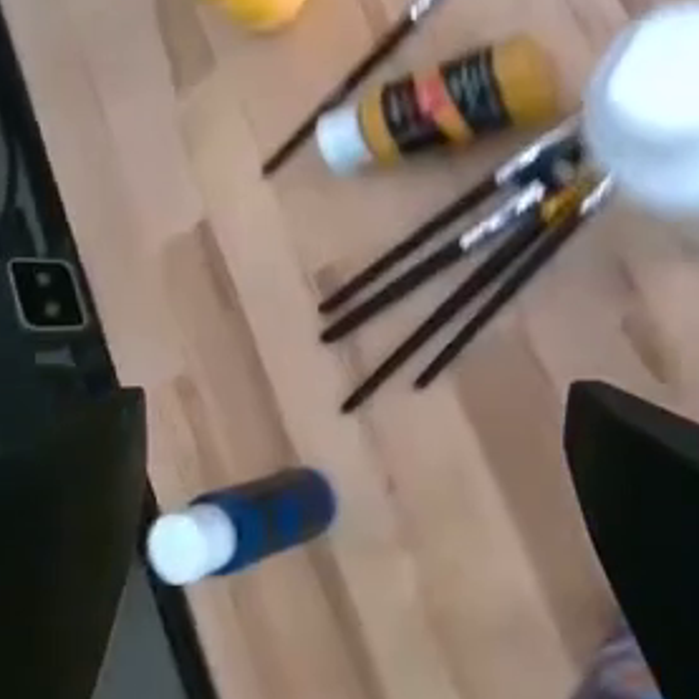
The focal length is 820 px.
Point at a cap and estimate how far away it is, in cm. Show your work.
Position in the image: (190, 536)
Edge pixels: (150, 558), (232, 531)
Size in pixels = √((232 - 150)² + (558 - 531)²) = 86 px
True size ≈ 3.3 cm
Depth = focal length × true size / size in pixels = 820 × 3.3 / 86 = 31.5 cm
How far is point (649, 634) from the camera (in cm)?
8.7
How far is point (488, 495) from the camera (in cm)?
34.9
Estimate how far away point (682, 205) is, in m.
0.195
